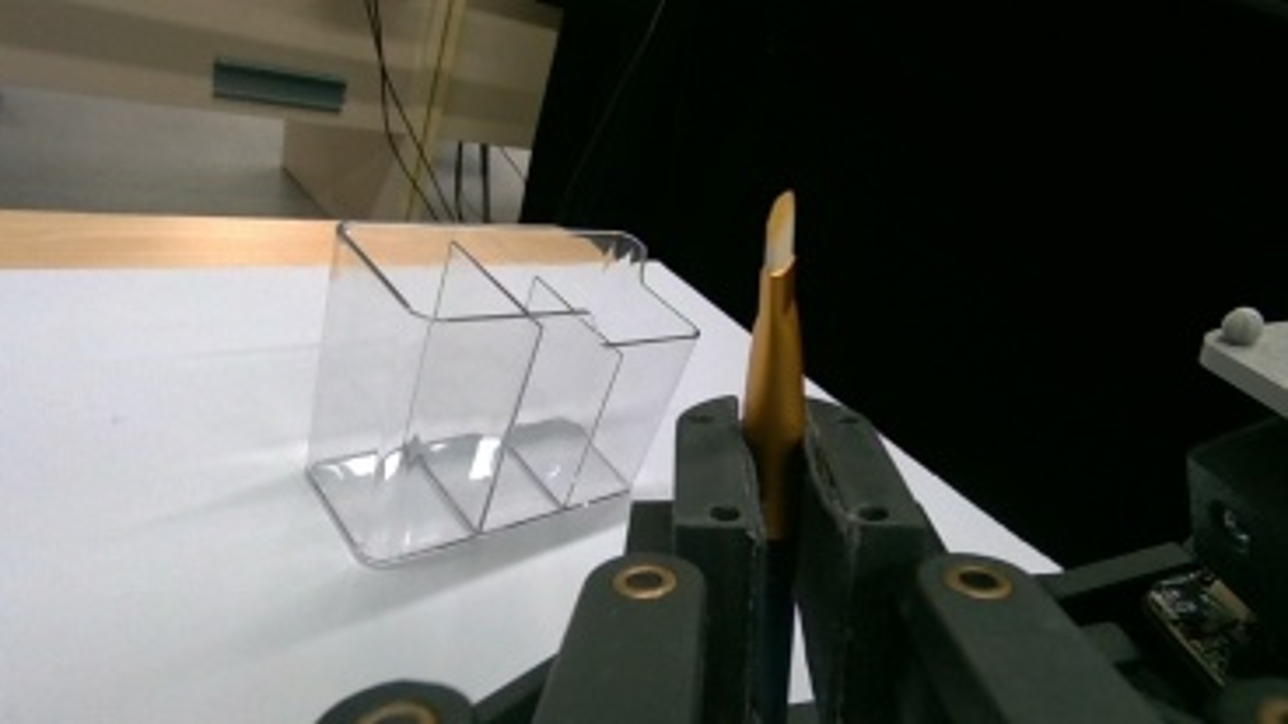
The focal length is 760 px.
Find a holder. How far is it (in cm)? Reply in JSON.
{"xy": [505, 351], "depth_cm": 23.9}
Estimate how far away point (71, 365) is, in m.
0.284
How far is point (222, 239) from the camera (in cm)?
43.0
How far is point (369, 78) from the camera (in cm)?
134.5
